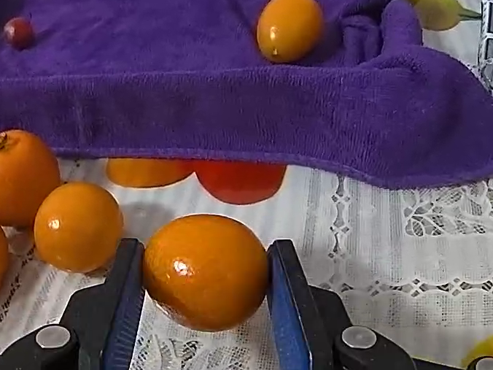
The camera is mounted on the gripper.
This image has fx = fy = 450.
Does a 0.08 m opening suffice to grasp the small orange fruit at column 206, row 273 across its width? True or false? True.
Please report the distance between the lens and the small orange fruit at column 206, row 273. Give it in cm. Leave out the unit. 10.4
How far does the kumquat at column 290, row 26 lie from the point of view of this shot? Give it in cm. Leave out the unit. 21.0
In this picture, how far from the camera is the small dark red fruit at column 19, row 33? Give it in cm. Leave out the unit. 30.2
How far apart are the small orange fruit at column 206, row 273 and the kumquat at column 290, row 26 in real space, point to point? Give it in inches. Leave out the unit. 5.6
